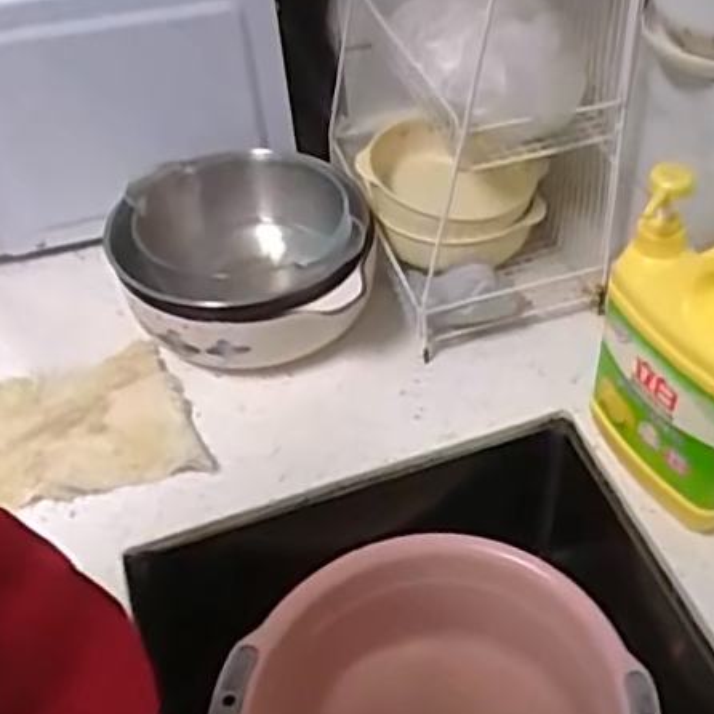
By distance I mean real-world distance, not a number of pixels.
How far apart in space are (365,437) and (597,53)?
37.6cm

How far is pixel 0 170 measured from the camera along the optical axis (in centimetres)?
86.8

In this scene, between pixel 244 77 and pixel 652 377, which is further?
pixel 244 77

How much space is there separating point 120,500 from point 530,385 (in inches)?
13.54

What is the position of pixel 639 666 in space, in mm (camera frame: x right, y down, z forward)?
(219, 241, 687)

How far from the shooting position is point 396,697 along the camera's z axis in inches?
32.46

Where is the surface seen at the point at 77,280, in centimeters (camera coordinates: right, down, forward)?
(-27.3, -7.7, 94.6)

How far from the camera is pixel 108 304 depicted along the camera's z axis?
0.922m

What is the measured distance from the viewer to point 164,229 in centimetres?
82.0

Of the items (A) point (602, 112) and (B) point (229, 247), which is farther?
(B) point (229, 247)

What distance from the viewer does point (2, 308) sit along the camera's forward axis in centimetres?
93.4

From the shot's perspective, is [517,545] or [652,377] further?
[517,545]

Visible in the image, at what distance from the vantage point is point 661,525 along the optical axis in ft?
2.239

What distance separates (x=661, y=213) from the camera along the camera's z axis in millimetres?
577

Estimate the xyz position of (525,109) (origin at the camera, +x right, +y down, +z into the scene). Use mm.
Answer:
(128, -188, 670)

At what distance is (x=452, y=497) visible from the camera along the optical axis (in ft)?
2.581

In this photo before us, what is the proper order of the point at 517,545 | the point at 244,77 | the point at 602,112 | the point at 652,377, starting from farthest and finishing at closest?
the point at 244,77 > the point at 517,545 > the point at 602,112 > the point at 652,377

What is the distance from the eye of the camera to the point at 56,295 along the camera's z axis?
93.9 centimetres

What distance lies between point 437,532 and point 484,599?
0.073 meters

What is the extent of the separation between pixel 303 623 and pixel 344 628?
0.126ft

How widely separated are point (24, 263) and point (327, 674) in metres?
0.499

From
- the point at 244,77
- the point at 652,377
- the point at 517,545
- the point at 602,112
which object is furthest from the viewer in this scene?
the point at 244,77

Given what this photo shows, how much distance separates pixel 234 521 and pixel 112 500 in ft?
0.308
